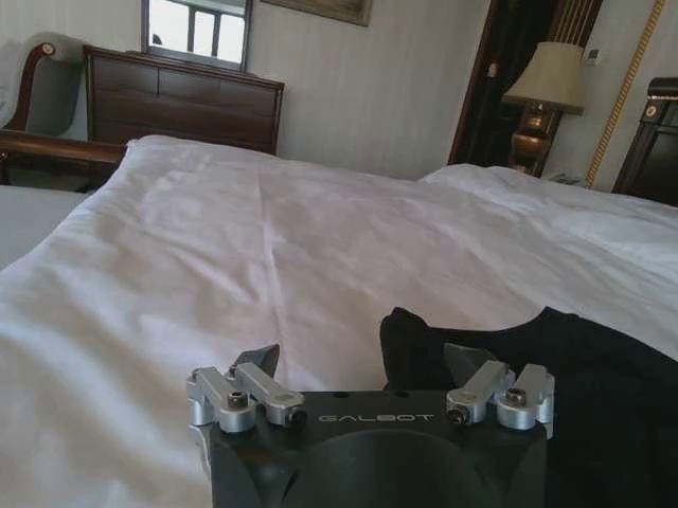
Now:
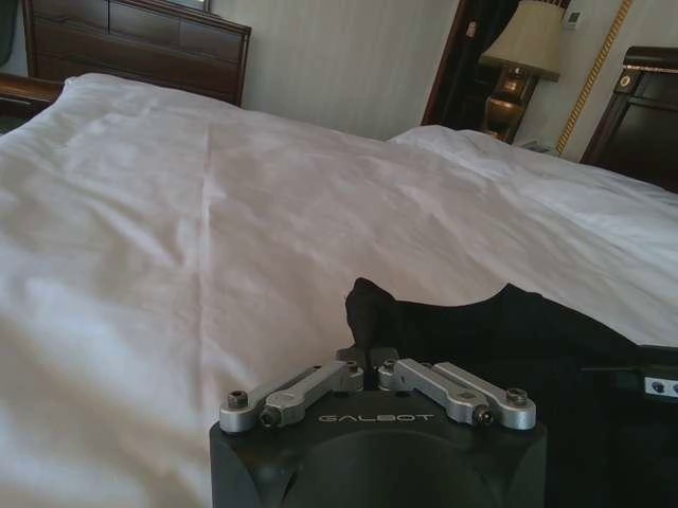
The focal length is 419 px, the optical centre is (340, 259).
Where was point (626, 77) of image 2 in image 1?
[652, 107]
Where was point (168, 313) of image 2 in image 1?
[256, 341]
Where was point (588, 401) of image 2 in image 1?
[627, 406]
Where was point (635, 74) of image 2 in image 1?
[660, 104]
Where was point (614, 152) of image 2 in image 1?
[647, 180]
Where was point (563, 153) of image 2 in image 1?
[593, 184]
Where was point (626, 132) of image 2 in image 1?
[657, 160]
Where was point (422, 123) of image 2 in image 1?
[449, 161]
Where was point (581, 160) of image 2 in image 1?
[612, 189]
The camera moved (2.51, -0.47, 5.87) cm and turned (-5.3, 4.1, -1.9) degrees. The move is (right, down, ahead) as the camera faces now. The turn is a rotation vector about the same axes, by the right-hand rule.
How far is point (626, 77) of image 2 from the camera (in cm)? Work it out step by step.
Same point in image 1: (652, 107)
Lens distortion: small
Without the rotation = (652, 107) rotated by (5.3, -4.1, 1.9) degrees = (623, 80)
Parallax in x = 623 − 626 = -3 px, too small to triangulate
Depth by eye ≈ 183.4 cm
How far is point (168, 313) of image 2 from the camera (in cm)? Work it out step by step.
Same point in image 1: (256, 341)
Lens distortion: small
Without the rotation = (256, 341) rotated by (5.3, -4.1, 1.9) degrees = (224, 299)
Parallax in x = 224 − 168 = 56 px
Pixels from centre = 224 − 340 = -116 px
Depth = (focal length × move right − pixels from centre × move ahead) / parallax = (419 × 2.51 − (-116) × 5.87) / 56 = (1051.69 − (-680.92)) / 56 = 1732.61 / 56 = 30.9 cm
